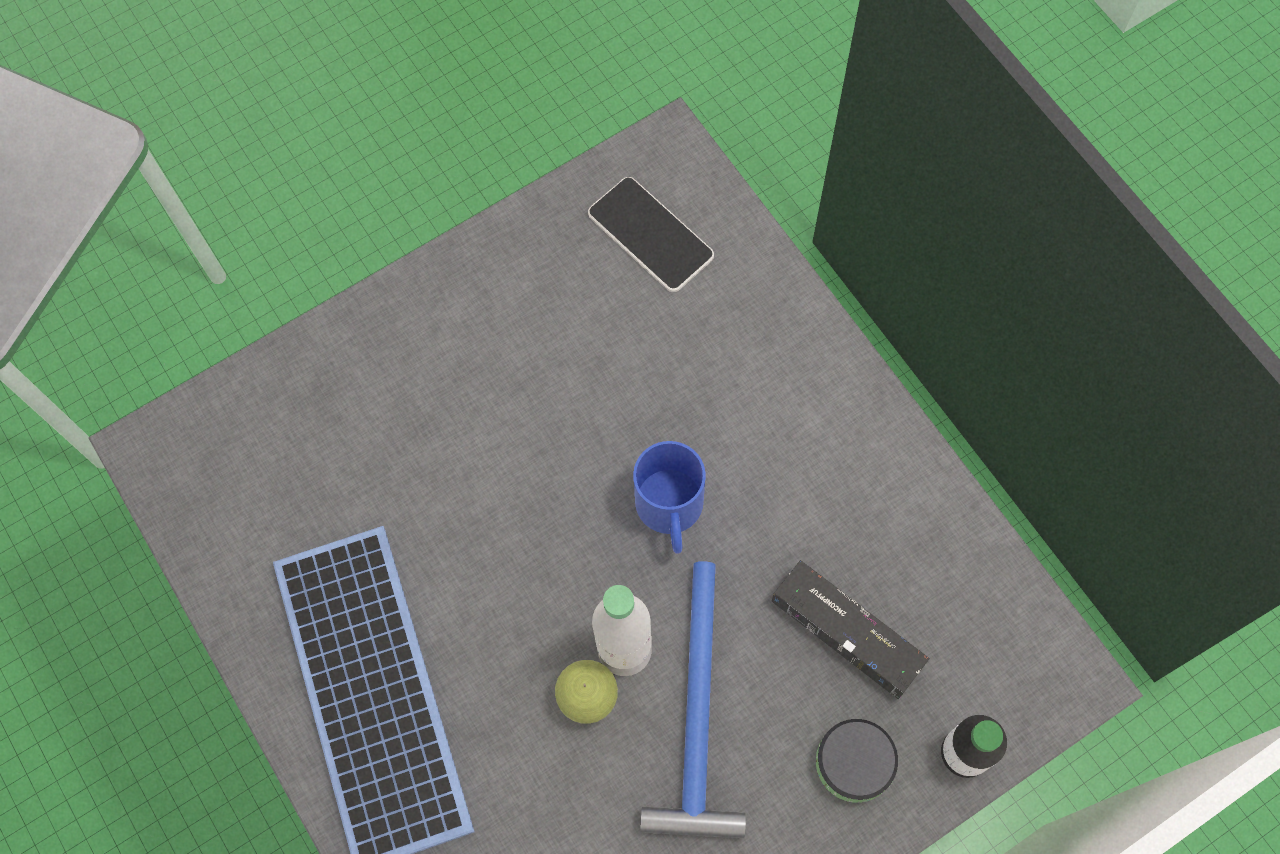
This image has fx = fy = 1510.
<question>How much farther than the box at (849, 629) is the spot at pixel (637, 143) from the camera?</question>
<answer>About 0.26 m</answer>
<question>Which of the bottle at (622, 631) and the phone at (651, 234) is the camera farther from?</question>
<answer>The phone</answer>
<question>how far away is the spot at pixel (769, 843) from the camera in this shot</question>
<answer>About 1.61 m</answer>
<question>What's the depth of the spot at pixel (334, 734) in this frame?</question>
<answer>About 1.64 m</answer>
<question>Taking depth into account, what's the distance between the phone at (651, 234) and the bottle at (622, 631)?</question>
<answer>About 0.56 m</answer>
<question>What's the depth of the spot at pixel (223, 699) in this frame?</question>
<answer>About 2.41 m</answer>
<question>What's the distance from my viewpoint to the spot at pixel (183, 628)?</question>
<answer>About 2.45 m</answer>
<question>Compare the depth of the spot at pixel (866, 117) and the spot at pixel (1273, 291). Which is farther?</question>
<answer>The spot at pixel (1273, 291)</answer>
